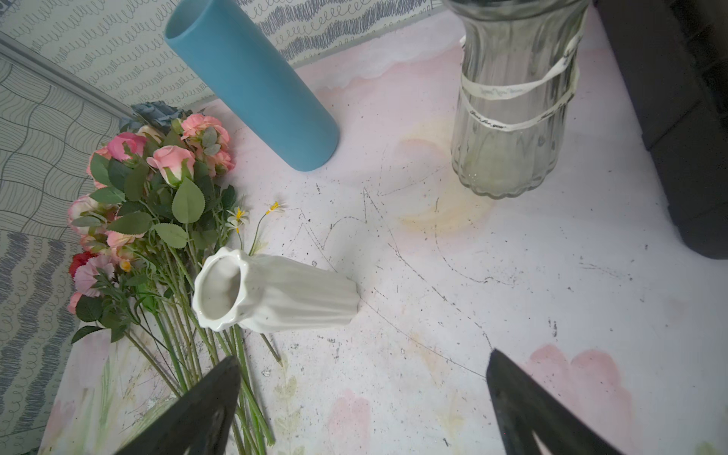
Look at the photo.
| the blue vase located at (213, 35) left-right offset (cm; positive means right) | -13.6 |
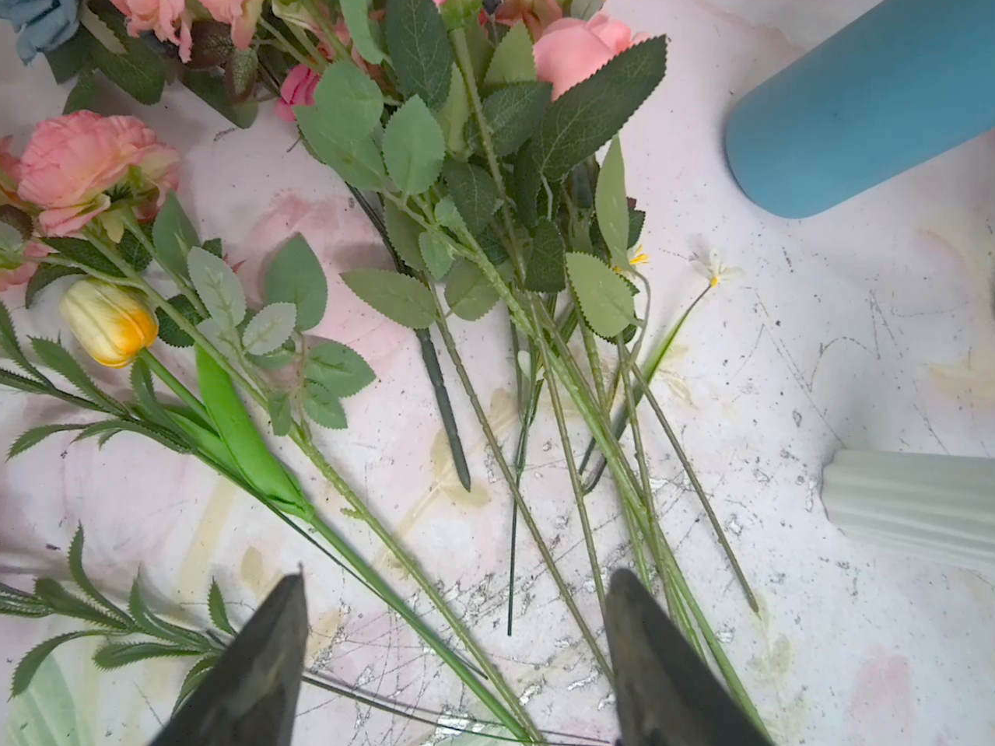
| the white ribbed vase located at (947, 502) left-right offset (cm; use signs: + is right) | 27.4 |
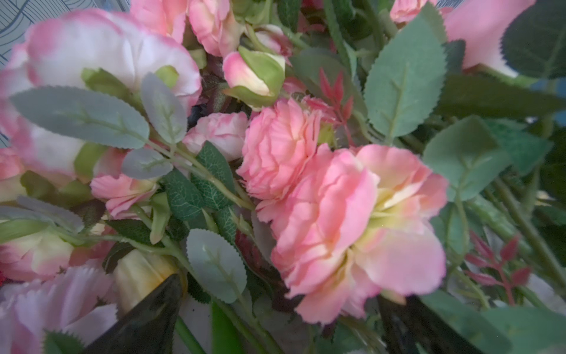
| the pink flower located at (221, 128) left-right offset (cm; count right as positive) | -3.5 |
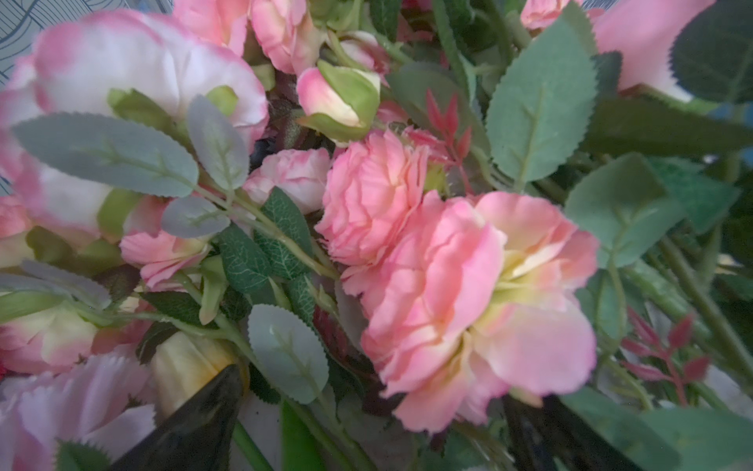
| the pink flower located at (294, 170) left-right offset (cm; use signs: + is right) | -3.5 |
